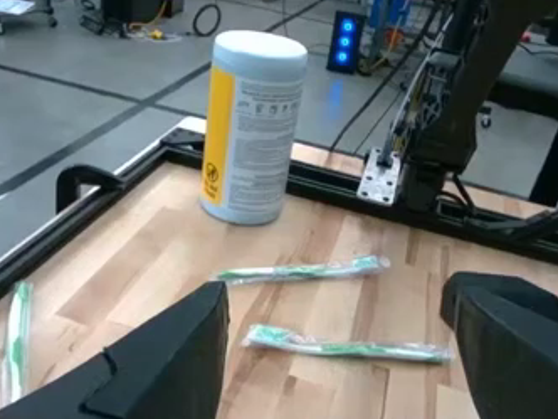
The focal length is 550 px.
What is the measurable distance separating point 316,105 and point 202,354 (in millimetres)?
3698

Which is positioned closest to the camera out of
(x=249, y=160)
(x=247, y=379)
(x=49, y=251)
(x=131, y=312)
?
(x=247, y=379)

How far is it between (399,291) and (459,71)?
24.5cm

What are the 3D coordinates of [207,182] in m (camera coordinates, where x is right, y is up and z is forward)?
(-0.087, 0.033, 0.675)

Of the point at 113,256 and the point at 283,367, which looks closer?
the point at 283,367

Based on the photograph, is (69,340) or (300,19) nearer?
(69,340)

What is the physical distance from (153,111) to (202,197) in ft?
8.687

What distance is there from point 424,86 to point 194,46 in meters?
4.091

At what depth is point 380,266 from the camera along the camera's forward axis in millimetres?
633

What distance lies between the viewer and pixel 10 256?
53.7 cm

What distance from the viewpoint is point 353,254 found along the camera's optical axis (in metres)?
0.656

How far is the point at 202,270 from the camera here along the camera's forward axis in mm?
588

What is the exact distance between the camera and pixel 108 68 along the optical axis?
374.2 centimetres

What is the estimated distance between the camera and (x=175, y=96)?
3.473 meters

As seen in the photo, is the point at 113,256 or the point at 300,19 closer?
the point at 113,256

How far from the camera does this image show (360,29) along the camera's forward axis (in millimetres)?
4359

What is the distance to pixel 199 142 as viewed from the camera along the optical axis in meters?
0.832

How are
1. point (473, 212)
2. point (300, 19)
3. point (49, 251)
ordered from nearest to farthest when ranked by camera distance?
point (49, 251), point (473, 212), point (300, 19)

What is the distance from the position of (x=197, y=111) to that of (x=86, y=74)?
848mm

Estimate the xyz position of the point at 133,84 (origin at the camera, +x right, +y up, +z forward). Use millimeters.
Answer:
(-935, 801, 3539)

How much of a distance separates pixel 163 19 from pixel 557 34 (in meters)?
4.274

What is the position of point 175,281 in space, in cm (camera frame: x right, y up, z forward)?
(-10.6, -7.5, 56.4)

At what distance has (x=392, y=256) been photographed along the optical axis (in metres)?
0.664
